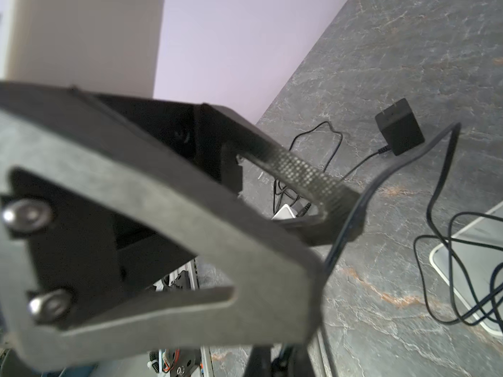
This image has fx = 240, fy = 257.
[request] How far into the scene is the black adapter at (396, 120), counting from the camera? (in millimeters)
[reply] Looks like 257 millimeters.
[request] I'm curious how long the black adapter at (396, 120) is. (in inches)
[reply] I make the black adapter at (396, 120) about 2.1 inches.
